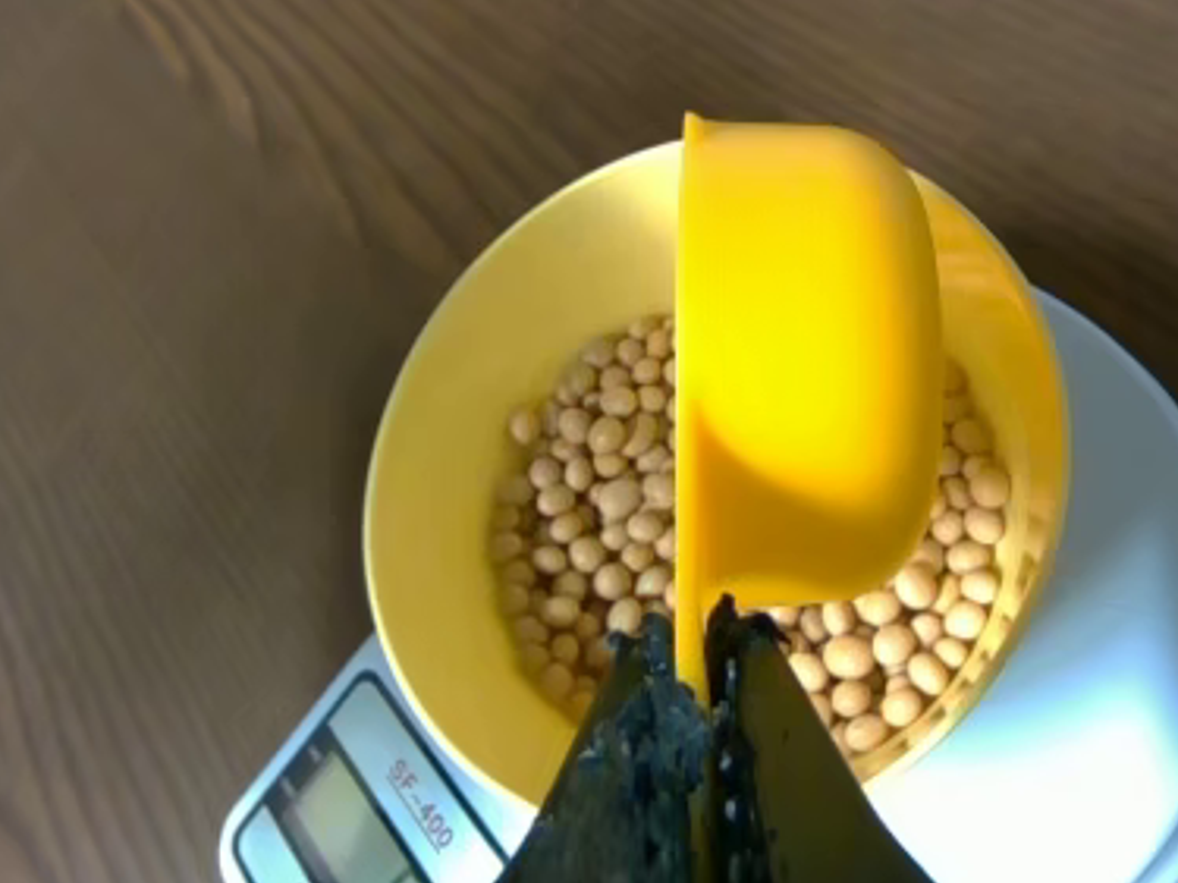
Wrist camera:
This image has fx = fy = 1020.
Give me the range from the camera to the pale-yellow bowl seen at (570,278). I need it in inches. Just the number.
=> 8
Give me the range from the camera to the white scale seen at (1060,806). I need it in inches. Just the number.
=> 6
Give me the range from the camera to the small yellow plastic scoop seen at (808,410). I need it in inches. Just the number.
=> 4
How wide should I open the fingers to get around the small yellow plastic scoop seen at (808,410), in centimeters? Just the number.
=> 3
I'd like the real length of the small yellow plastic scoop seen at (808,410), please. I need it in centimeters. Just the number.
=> 6
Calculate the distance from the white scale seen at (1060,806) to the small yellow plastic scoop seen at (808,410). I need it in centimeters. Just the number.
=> 10
